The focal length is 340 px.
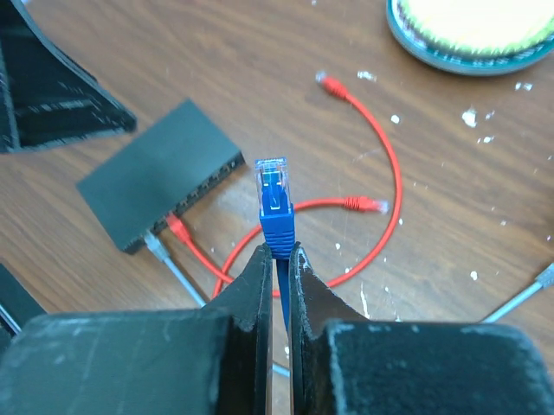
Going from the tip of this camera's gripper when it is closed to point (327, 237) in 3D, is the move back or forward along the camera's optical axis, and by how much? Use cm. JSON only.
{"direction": "forward", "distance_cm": 19.3}

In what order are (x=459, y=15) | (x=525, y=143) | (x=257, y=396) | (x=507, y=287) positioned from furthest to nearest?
(x=459, y=15) > (x=525, y=143) > (x=507, y=287) > (x=257, y=396)

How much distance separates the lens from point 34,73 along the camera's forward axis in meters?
0.188

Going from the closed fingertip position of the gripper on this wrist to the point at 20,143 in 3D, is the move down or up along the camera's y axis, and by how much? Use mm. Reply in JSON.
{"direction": "up", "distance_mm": 58}

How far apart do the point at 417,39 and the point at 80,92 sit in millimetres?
351

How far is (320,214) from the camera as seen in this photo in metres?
0.352

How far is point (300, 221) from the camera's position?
0.351 meters

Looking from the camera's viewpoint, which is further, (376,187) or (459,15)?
(459,15)

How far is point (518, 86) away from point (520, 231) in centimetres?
17.1

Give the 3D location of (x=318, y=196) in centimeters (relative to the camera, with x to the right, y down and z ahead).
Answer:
(3.6, -1.7, 35.8)

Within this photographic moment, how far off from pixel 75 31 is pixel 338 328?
616 millimetres

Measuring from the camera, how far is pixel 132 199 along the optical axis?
0.354m

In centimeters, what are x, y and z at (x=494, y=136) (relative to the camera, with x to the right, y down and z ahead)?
(22.5, -8.2, 36.0)

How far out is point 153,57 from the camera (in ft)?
1.488

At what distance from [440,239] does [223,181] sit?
0.760 feet

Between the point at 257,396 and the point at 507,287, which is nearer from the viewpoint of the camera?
the point at 257,396

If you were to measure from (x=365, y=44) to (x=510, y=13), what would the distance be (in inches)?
6.36

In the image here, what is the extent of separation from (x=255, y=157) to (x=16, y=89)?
0.752 ft

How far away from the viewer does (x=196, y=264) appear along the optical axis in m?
0.348

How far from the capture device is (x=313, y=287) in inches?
3.80

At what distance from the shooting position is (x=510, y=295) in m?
0.305

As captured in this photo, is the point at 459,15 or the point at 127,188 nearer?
the point at 127,188

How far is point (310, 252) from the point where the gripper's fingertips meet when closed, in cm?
19.3

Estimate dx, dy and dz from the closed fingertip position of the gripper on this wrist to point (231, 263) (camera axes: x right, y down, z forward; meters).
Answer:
(-0.051, 0.033, 0.195)

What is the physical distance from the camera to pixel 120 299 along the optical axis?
0.344 metres

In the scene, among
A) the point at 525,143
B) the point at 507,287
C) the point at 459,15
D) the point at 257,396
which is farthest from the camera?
the point at 459,15

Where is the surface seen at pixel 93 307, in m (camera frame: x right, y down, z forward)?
(-0.194, 0.097, 0.345)
